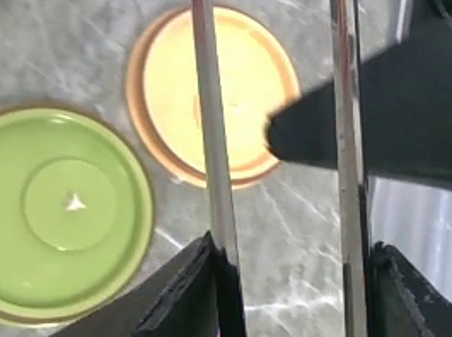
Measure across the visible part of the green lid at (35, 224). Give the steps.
Actual size ≈ 10.7 cm
Edge pixels: (35, 108), (35, 324)
Apparent size = 324 - 108 = 216 px
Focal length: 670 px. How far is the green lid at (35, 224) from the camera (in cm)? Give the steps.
Distance from the camera = focal length × actual size / apparent size = 670 × 10.7 / 216 = 33.2 cm
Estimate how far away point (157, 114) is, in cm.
37.8
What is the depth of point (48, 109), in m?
0.34
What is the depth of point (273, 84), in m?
0.43
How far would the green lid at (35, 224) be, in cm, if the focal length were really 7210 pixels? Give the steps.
Distance from the camera = focal length × actual size / apparent size = 7210 × 10.7 / 216 = 357.2 cm
